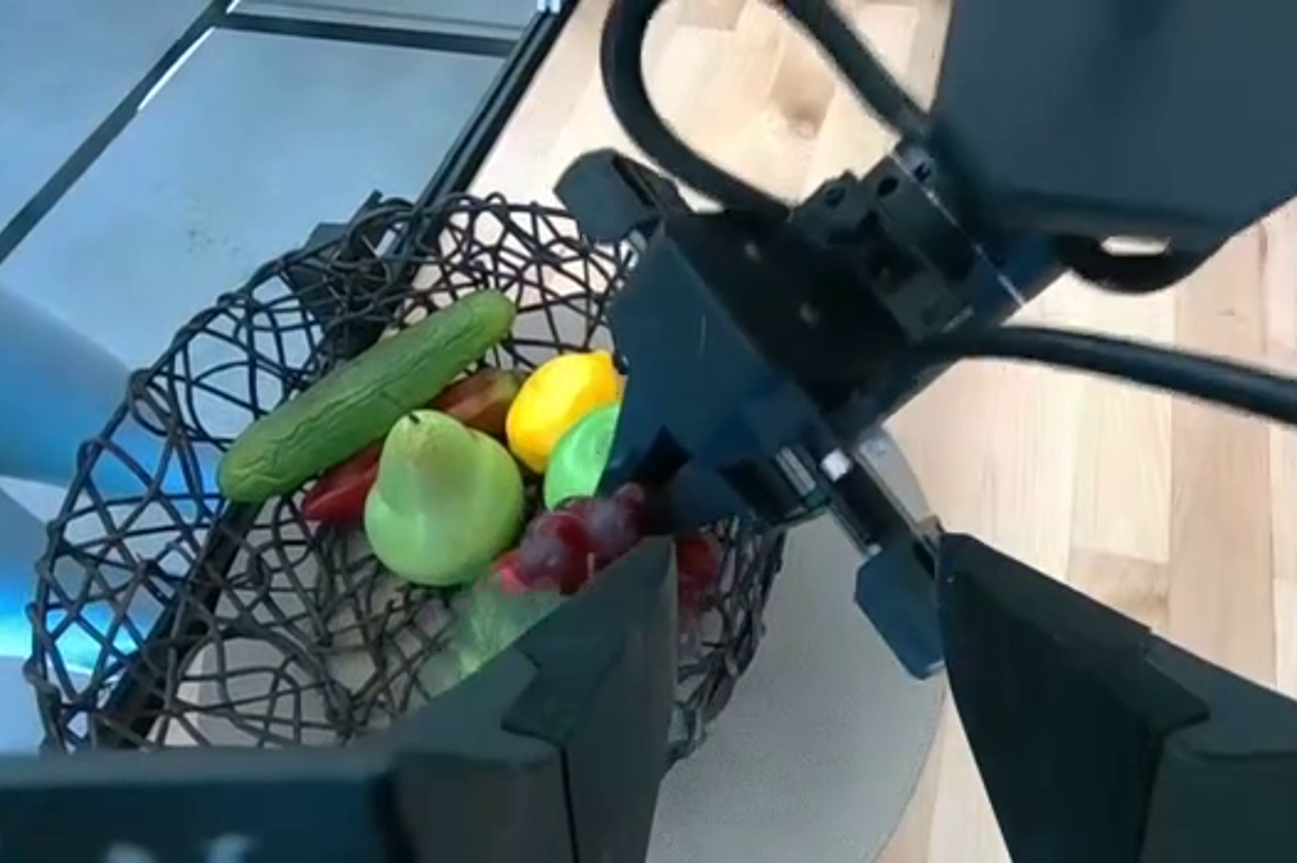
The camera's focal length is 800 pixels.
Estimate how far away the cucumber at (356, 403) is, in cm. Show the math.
True span ~ 16.6 cm
Endpoints: (220, 489), (513, 306)
Span in the image = sqrt((513 - 220)**2 + (489 - 306)**2) = 345 px
Distance from the camera = focal length * true span / span in the image = 800 * 16.6 / 345 = 38.5 cm
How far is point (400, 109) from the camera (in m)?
1.895
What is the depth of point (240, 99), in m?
1.975
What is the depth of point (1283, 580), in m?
0.380
